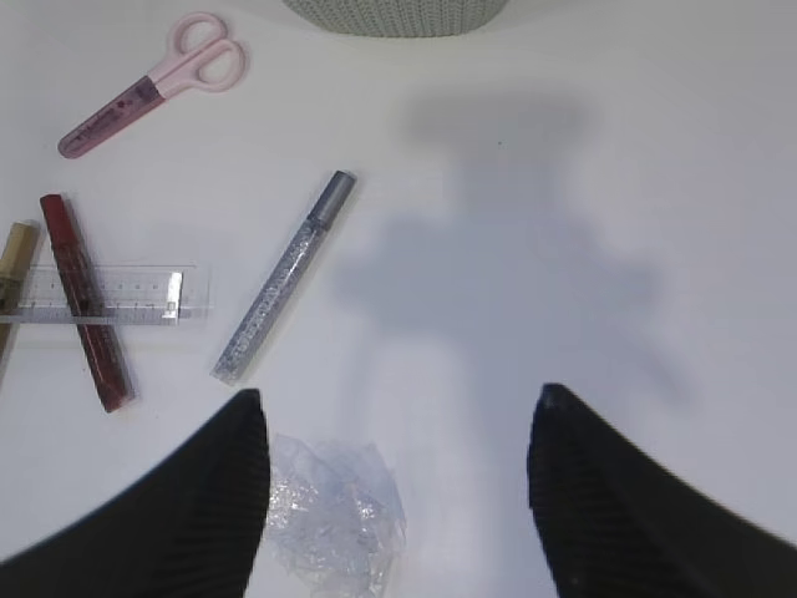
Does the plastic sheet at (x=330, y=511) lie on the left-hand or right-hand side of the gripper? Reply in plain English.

Measured against the claw, the plastic sheet at (x=330, y=511) lies left.

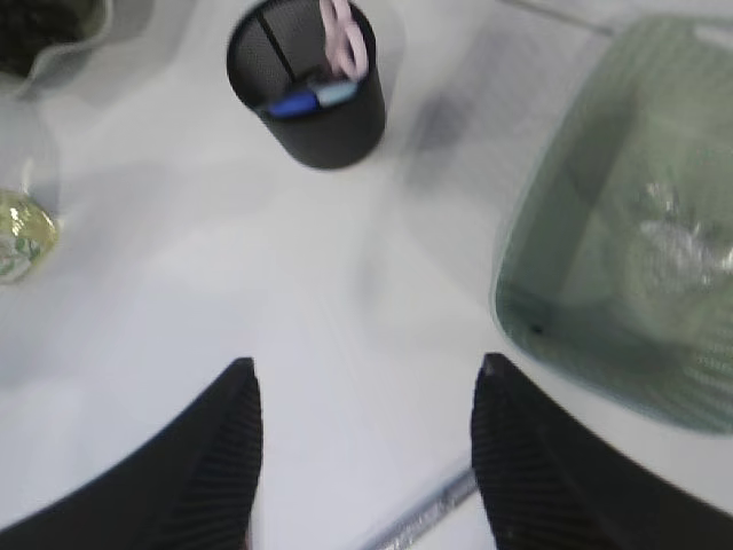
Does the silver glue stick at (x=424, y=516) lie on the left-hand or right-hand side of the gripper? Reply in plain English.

Measured against the claw, the silver glue stick at (x=424, y=516) lies right.

